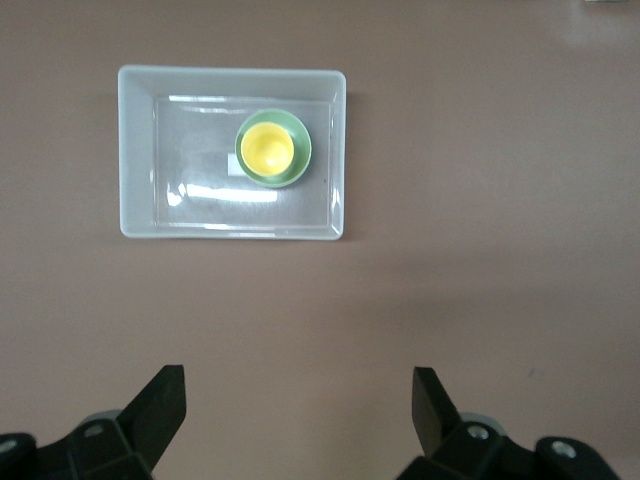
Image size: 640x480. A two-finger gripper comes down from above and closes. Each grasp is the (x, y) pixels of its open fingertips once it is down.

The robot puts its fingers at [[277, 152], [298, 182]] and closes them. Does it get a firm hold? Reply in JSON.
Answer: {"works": true}

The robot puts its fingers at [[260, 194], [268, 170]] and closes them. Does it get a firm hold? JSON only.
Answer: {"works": true}

